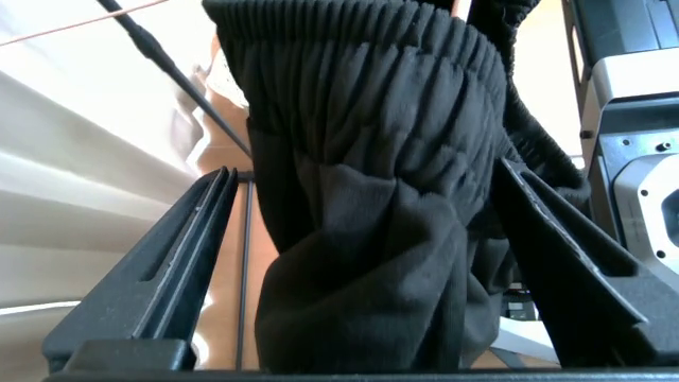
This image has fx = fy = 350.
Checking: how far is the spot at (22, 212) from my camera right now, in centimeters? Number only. 68.7
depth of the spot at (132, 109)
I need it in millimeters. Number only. 1039
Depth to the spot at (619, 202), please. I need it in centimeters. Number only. 34.9
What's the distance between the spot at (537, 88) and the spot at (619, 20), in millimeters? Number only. 1072
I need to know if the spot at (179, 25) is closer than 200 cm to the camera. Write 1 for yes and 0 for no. 1
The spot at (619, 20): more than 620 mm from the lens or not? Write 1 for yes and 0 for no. 0
